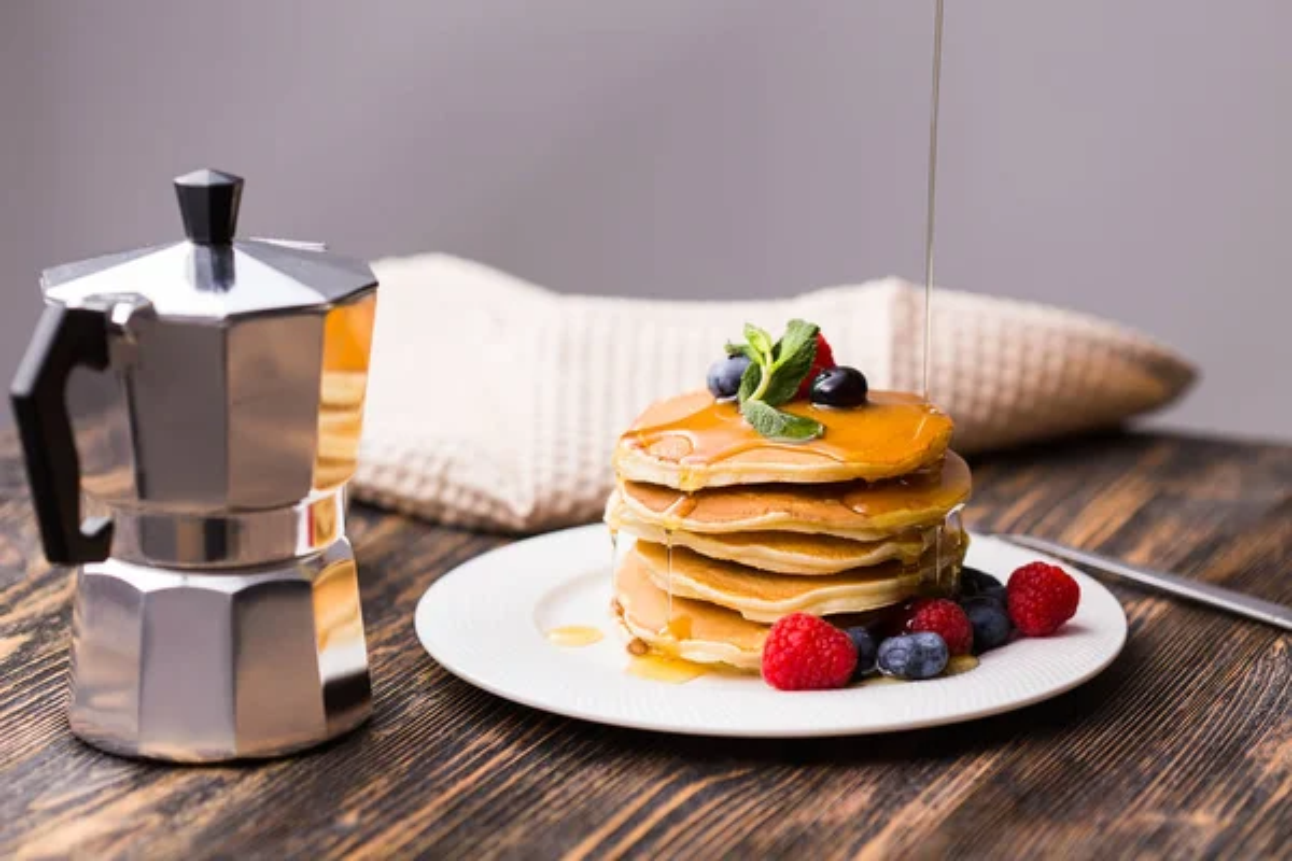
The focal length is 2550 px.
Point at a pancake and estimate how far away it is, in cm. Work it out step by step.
Position in the image: (806, 504)
Edges: (629, 509), (965, 496)
Size in pixels = sqrt((965 - 629)^2 + (509 - 496)^2) = 336 px
Real size ≈ 9.2 cm
Depth = focal length * real size / size in pixels = 2550 * 9.2 / 336 = 69.8 cm
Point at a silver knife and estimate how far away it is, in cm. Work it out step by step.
Position in the image: (1166, 582)
Edges: (1000, 534), (1290, 618)
Size in pixels = sqrt((1290 - 1000)^2 + (618 - 534)^2) = 302 px
Real size ≈ 9.2 cm
Depth = focal length * real size / size in pixels = 2550 * 9.2 / 302 = 77.7 cm
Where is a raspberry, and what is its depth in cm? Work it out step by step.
Position in the image: (808, 655)
Edges: (763, 651), (855, 659)
Size in pixels = sqrt((855 - 763)^2 + (659 - 651)^2) = 92 px
Real size ≈ 2.5 cm
Depth = focal length * real size / size in pixels = 2550 * 2.5 / 92 = 69.3 cm
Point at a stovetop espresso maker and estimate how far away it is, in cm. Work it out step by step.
Position in the image: (205, 485)
Edges: (192, 175), (214, 756)
Size in pixels = sqrt((214 - 192)^2 + (756 - 175)^2) = 581 px
Real size ≈ 14.5 cm
Depth = focal length * real size / size in pixels = 2550 * 14.5 / 581 = 63.6 cm
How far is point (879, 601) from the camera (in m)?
0.704
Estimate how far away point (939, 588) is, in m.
0.725
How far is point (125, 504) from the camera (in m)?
0.633
